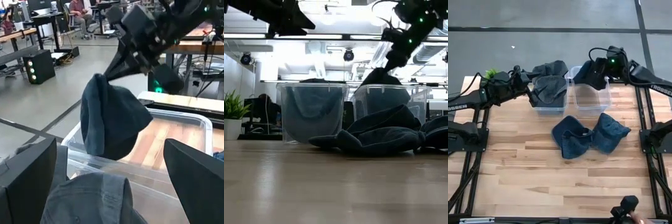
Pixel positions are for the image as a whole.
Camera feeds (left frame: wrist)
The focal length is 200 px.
From the viewpoint of this photo, the dark blue fabric hat @ (109, 118) is 14.4 in away.
